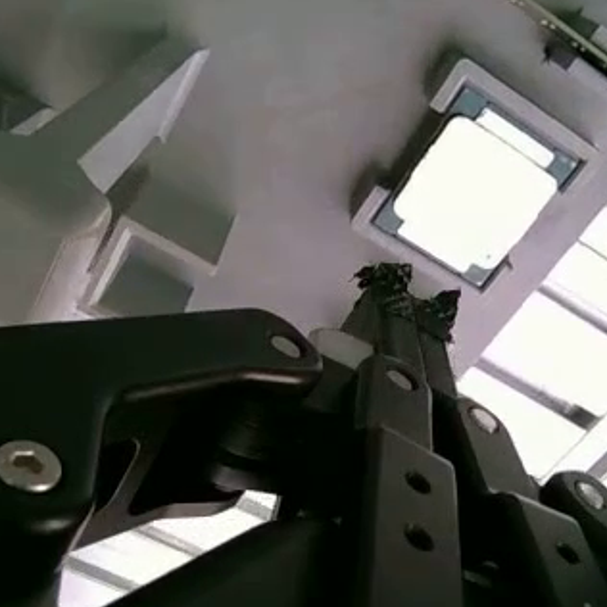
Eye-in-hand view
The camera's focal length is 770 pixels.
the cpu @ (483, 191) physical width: 44 mm.
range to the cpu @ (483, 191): 249 mm.
